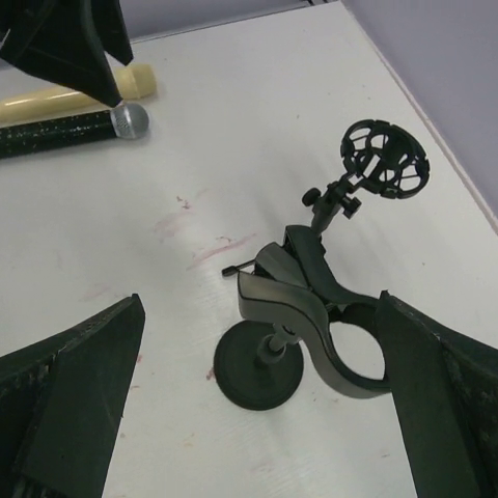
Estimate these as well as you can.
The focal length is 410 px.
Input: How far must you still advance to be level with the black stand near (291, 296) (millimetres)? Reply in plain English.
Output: Ignoring sideways offset, the black stand near (291, 296) is ahead of the fingertips along the gripper's pointing direction by 31 mm.
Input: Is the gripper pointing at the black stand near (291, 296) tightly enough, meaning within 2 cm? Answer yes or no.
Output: no
